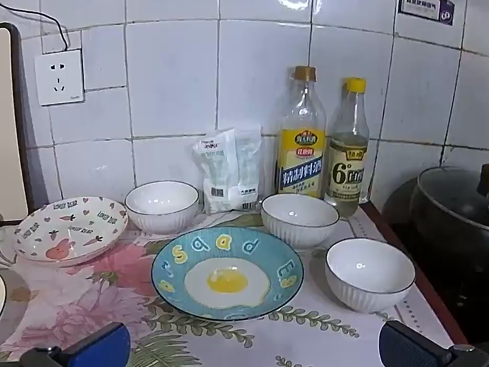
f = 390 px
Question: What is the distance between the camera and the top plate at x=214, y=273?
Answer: about 542 millimetres

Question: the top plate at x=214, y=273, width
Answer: about 198 millimetres

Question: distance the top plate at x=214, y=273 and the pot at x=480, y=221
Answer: about 412 millimetres

